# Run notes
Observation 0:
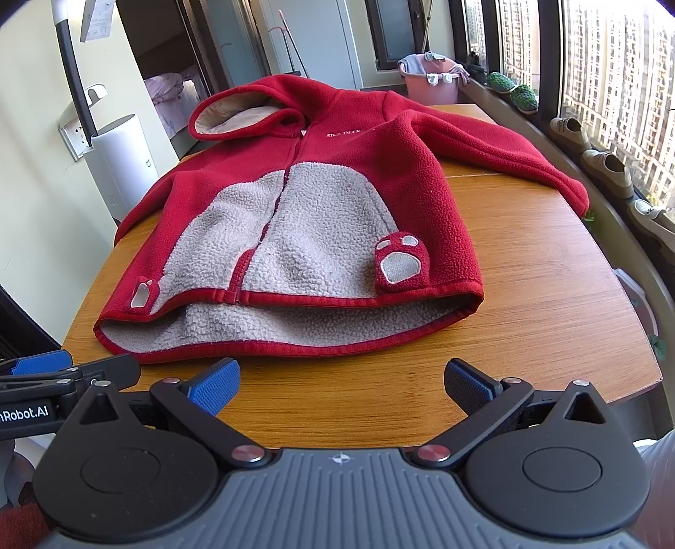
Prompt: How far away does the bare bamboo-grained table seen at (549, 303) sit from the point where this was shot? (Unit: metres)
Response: About 0.192 m

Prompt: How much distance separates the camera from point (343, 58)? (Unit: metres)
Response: About 1.978 m

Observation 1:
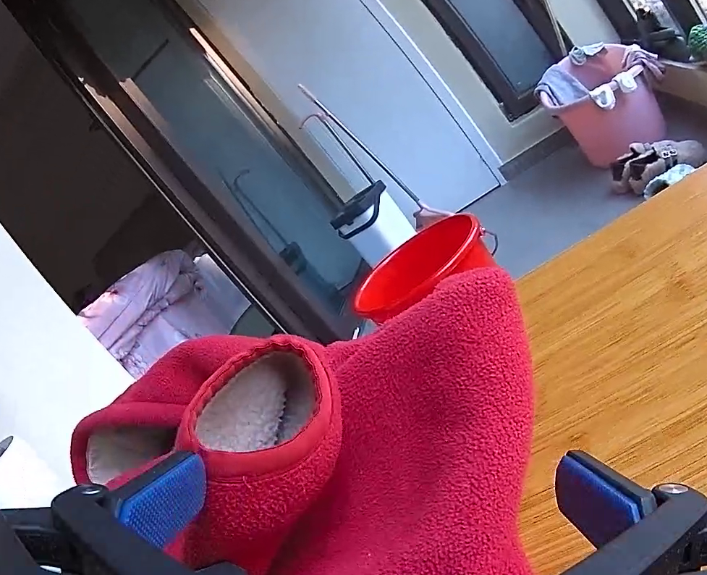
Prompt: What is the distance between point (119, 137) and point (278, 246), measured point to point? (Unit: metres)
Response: About 0.917 m

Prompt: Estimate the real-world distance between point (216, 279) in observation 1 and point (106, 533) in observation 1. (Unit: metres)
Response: About 2.387 m

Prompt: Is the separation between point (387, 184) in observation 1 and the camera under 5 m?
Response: Yes

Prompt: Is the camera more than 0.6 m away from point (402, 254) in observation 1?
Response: Yes

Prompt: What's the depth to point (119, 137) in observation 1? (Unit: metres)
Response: About 1.540 m

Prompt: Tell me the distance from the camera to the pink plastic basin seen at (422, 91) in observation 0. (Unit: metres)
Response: About 1.655 m

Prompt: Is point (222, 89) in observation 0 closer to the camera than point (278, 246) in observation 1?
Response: Yes

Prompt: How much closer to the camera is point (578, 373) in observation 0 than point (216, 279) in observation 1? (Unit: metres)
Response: 2.232 m

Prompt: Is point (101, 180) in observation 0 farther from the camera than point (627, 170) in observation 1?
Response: No

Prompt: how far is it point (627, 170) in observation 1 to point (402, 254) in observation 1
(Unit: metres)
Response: About 0.743 m

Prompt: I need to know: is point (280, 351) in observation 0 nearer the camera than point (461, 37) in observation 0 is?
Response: Yes

